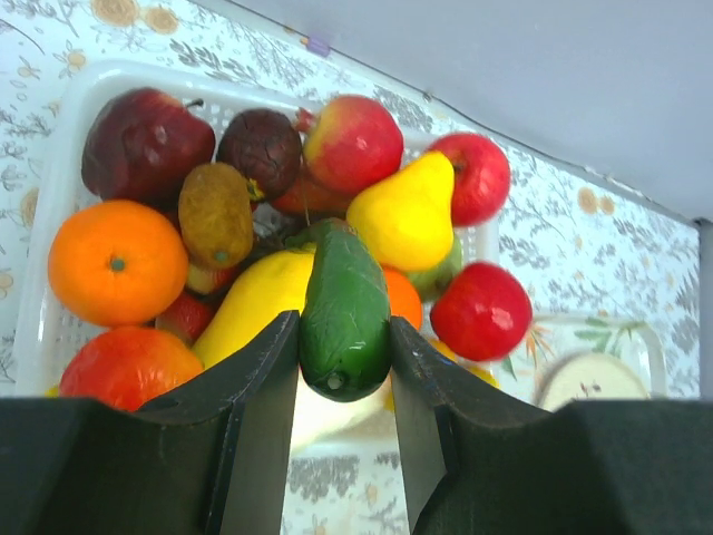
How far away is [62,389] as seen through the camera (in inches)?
9.01

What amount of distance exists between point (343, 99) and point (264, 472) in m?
0.274

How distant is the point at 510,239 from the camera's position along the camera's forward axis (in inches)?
21.48

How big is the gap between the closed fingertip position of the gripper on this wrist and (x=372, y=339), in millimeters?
20

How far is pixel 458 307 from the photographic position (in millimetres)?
322

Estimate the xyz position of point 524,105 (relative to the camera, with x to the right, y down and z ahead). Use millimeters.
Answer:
(217, -204, 533)

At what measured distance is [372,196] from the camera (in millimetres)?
294

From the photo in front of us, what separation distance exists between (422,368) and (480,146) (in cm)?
28.8

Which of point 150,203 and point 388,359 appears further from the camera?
point 150,203

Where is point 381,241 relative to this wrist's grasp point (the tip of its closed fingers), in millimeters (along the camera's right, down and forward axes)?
(24, -38, 140)

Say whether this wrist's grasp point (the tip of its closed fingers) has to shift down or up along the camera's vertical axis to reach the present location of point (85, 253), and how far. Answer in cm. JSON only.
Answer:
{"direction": "up", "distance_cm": 2.8}

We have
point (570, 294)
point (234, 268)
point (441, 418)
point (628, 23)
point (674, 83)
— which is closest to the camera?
point (441, 418)

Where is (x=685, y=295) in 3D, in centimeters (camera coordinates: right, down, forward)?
(52.2, 3.8, 66.7)

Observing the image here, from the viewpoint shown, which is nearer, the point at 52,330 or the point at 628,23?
the point at 52,330

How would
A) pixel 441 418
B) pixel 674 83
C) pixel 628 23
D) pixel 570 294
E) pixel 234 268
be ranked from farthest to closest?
1. pixel 570 294
2. pixel 674 83
3. pixel 628 23
4. pixel 234 268
5. pixel 441 418

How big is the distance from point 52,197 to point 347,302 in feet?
0.753

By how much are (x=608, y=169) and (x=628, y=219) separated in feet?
0.260

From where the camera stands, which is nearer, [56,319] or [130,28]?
[56,319]

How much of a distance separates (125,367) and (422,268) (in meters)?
0.193

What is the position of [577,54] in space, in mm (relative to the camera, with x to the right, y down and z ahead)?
(236, -223, 444)

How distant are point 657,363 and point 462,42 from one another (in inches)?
19.86

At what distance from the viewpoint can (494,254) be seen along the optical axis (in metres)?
0.398

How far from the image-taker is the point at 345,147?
11.72 inches

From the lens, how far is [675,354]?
63.6 centimetres

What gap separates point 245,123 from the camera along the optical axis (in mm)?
308

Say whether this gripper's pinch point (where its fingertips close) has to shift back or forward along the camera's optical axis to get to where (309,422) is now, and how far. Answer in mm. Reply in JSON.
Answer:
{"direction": "forward", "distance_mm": 113}

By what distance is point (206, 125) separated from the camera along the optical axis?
0.301 m
